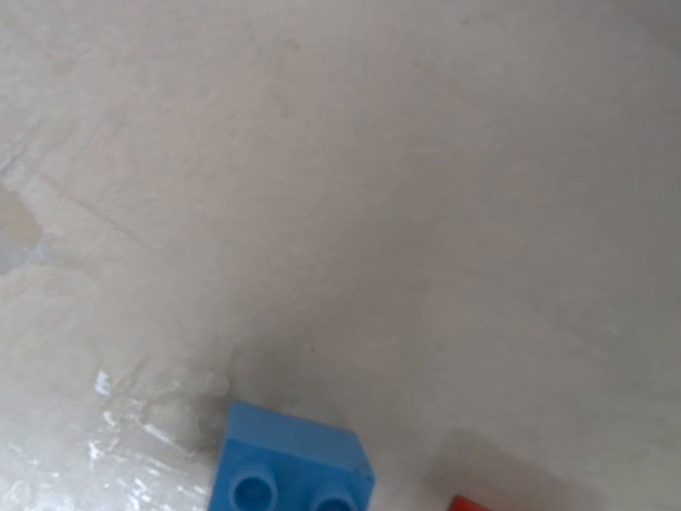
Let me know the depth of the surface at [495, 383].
124 mm from the camera.
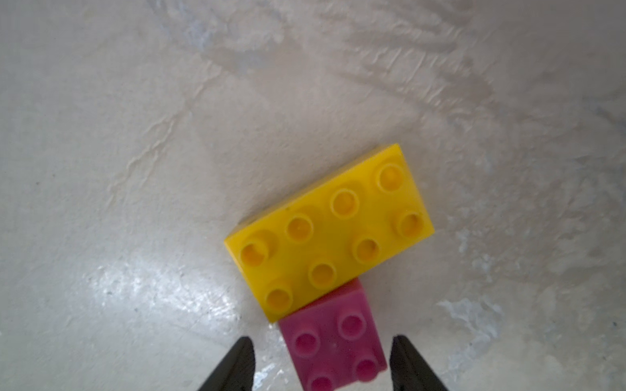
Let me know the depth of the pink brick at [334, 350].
94 mm from the camera.
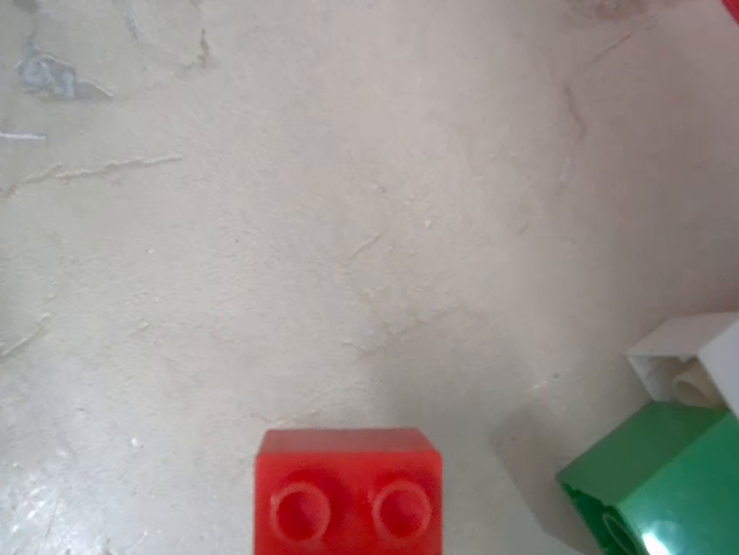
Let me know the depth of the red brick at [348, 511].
85 mm from the camera.
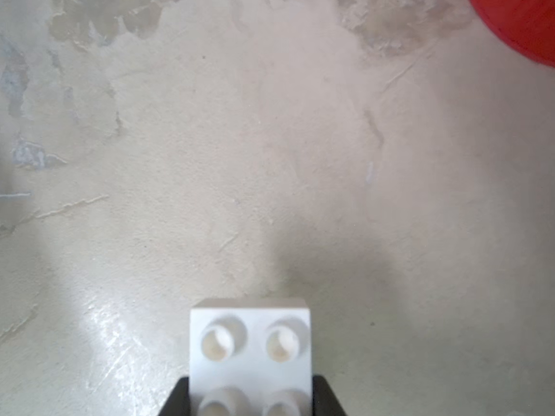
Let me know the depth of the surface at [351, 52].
156 mm from the camera.
